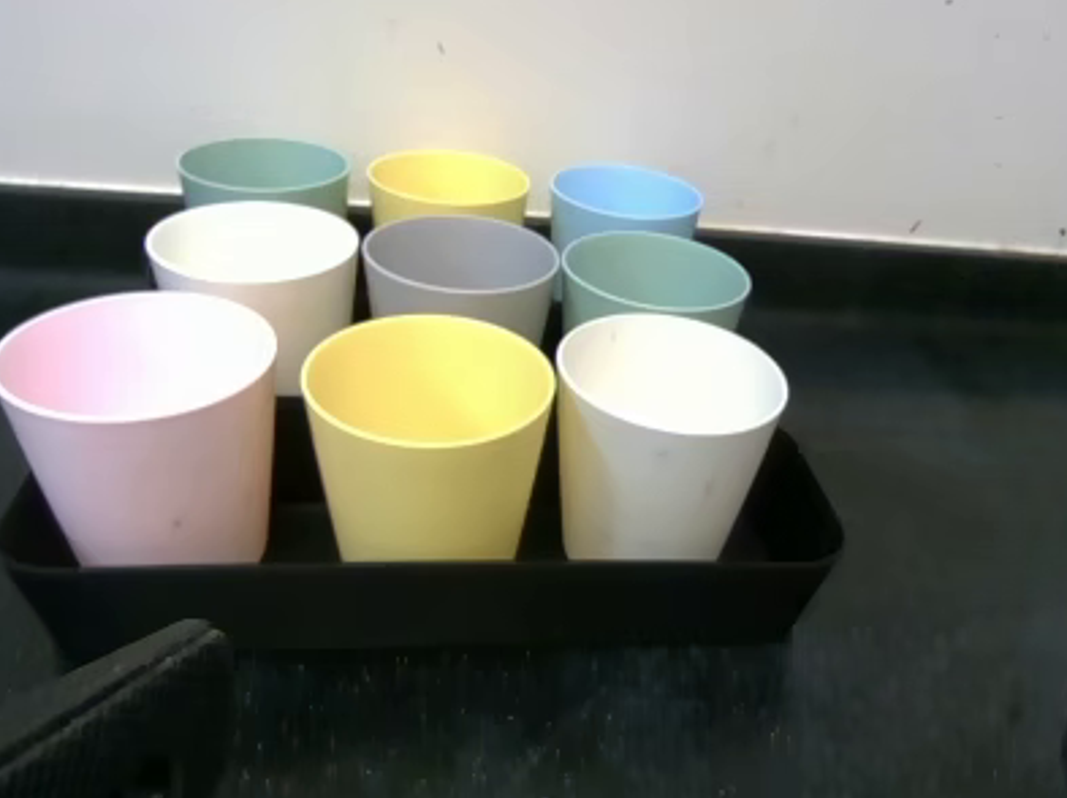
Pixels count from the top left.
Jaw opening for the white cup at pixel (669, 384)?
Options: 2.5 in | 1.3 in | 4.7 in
2.5 in

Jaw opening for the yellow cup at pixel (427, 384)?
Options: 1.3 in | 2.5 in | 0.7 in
2.5 in

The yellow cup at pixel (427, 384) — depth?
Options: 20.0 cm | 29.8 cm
29.8 cm

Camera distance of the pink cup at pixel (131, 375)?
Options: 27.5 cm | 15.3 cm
27.5 cm

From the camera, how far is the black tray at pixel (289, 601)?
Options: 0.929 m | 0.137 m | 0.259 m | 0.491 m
0.259 m

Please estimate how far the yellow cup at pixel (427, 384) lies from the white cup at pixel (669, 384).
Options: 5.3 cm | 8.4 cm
8.4 cm

